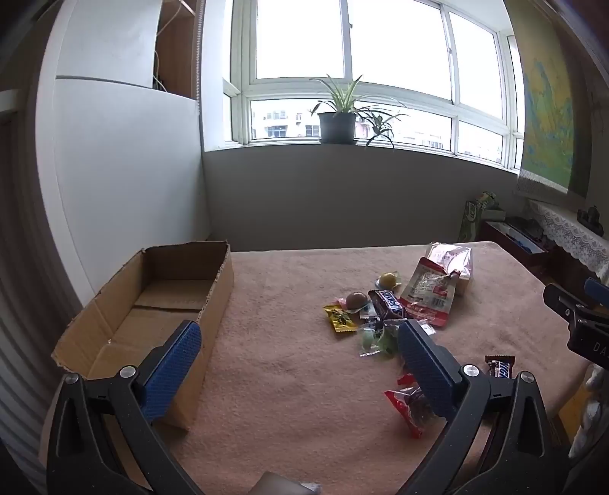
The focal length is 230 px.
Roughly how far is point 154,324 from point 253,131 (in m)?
1.477

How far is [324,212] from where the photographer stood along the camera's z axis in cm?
87.0

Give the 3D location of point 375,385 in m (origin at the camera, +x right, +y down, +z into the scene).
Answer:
(0.072, 0.128, 0.192)

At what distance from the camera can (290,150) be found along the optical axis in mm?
765

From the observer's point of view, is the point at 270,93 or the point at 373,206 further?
the point at 270,93

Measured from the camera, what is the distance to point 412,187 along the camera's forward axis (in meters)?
0.831

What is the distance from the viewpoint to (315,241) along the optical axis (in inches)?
36.25

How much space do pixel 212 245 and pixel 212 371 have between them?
0.193 m

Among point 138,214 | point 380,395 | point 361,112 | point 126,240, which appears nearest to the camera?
point 380,395

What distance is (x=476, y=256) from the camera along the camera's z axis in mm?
406

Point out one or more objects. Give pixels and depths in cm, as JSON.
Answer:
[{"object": "yellow packet", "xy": [340, 318], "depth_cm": 27.4}, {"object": "potted plant", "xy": [337, 122], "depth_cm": 72.8}, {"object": "red-and-white pouch", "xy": [429, 293], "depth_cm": 28.5}, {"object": "red-wrapped snack", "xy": [409, 407], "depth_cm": 15.8}, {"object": "pink cloth-covered table", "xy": [297, 380], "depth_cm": 20.2}, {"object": "empty cardboard box", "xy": [152, 304], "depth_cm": 29.2}]

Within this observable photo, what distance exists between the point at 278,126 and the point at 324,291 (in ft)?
4.642

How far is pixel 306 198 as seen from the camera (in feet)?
2.767

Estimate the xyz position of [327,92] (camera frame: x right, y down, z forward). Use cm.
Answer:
(18.2, -105.0, 126.5)

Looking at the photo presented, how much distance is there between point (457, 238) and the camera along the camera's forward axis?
94.2cm

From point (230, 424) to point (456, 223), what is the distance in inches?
44.05

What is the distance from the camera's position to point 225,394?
0.606 feet

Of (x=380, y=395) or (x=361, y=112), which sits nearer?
(x=380, y=395)
